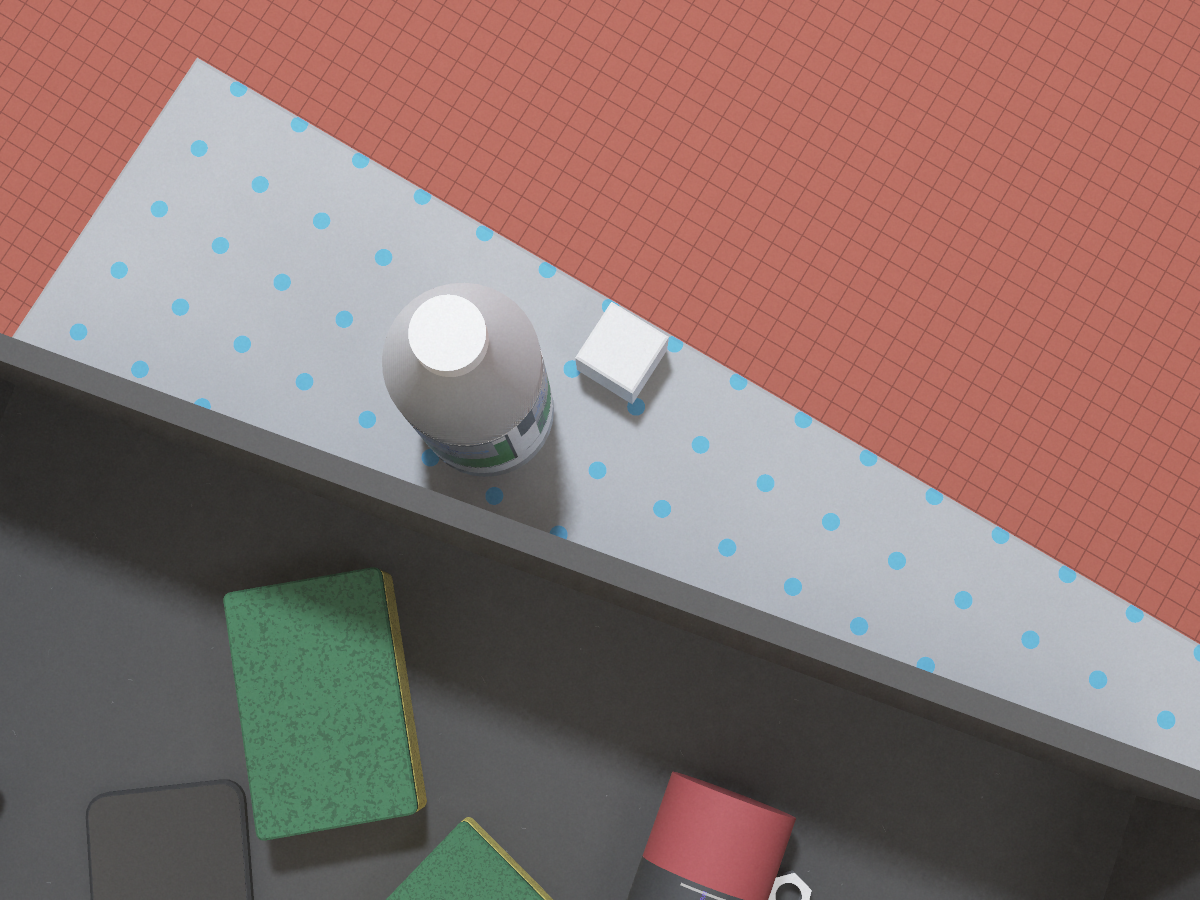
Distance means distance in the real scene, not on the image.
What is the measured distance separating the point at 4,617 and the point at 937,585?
454 millimetres

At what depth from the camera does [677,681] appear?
78.2 cm

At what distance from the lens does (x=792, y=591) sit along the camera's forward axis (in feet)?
2.592

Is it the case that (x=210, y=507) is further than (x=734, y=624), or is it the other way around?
(x=210, y=507)

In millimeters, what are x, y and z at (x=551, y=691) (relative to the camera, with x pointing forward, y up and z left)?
(782, -116, 23)

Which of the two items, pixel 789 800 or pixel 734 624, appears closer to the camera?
pixel 734 624

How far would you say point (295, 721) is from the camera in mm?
743

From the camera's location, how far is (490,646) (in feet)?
2.577

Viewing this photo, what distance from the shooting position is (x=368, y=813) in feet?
2.417

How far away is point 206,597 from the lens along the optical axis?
79.1 centimetres

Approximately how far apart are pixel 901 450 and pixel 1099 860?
988 mm

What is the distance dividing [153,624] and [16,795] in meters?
0.103

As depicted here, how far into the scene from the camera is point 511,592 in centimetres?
78.9

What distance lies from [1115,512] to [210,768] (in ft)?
3.919

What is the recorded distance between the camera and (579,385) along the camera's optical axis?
0.806m

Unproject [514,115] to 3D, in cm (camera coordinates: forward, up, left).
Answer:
(179.1, 36.8, 9.4)
